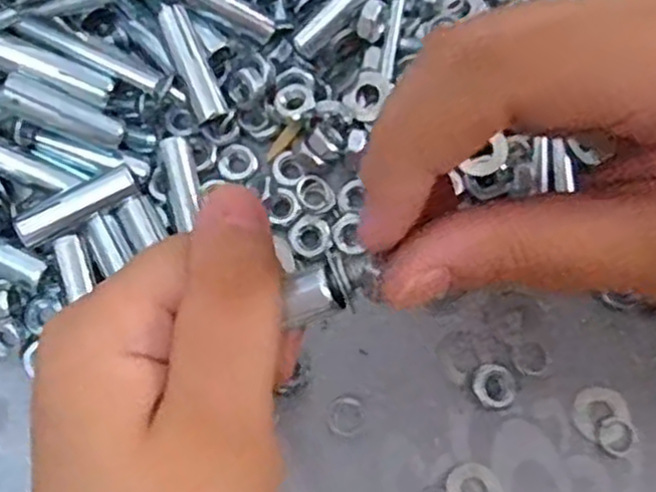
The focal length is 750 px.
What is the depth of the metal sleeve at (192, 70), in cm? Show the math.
Endpoints: (167, 3), (214, 122)
Real span ≈ 4.1 cm
Span in the image = √((214 - 167)² + (122 - 3)²) = 128 px
Distance = focal length × real span / span in the image = 750 × 4.1 / 128 = 24.0 cm
